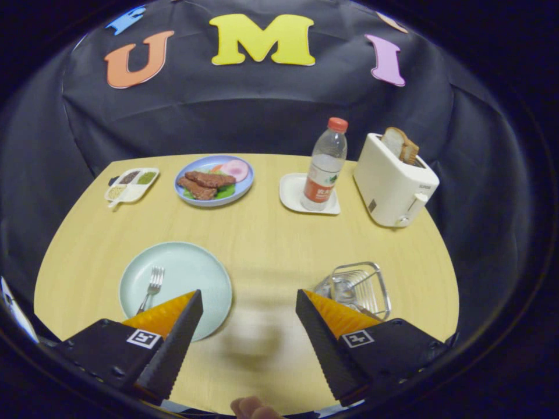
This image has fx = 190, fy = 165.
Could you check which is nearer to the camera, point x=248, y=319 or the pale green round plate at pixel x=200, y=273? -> point x=248, y=319
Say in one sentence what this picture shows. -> A gripper faces a light wooden table set with plates, food, a bottle, a wire basket and a white toaster, with colourful letters on a dark backdrop behind.
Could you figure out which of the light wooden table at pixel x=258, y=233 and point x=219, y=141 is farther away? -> point x=219, y=141
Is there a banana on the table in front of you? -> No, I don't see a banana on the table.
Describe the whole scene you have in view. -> A light wooden table stands in front of a dark cloth backdrop with large colourful letters on it. On the table are a pale green plate with a fork, a wire basket, a small divided tray, a plate of food, a bottle on a white dish and a white toaster holding bread. My two gripper fingers, dark with orange inner parts, reach in from the bottom of the view.
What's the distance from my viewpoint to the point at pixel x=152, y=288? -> approximately 9.3 in
